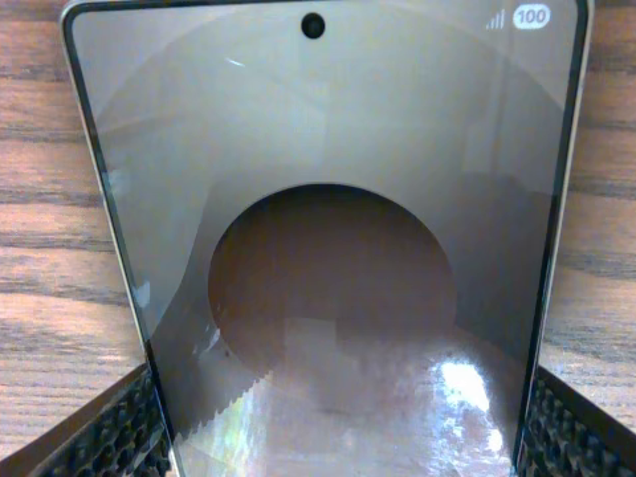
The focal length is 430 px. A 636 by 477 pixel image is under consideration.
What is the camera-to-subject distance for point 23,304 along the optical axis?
0.099 m

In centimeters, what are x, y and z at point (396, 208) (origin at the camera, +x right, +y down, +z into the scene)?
(1.3, -0.5, 7.2)

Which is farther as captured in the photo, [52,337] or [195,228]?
[52,337]

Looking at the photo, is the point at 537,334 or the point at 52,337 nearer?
the point at 537,334

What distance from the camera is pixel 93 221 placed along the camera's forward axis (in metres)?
0.090

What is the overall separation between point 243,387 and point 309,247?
0.111 feet

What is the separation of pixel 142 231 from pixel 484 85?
62 millimetres

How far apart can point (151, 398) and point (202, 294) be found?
0.023 metres

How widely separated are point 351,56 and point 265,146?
0.019m

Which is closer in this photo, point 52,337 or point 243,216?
point 243,216

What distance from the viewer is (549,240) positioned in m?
0.070

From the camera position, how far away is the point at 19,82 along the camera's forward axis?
0.081m

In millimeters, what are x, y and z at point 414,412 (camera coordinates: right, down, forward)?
(20, 35, 86)

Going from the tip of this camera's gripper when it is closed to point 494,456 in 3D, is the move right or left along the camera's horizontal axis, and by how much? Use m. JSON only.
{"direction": "right", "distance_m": 0.030}

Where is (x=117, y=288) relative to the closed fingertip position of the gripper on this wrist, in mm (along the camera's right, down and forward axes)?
(-50, -23, 0)

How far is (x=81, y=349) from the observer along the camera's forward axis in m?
0.103

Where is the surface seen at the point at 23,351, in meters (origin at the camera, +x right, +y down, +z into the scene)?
(-0.068, 0.026, 0.105)

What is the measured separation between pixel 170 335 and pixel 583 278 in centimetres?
8.3

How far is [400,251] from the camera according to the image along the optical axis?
74 millimetres

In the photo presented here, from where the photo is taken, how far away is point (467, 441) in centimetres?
8.6

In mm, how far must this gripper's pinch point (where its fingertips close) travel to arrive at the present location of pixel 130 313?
51

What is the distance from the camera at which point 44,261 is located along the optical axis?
3.72 inches

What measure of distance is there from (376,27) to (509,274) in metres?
0.046

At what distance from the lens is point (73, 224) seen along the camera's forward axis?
0.090m
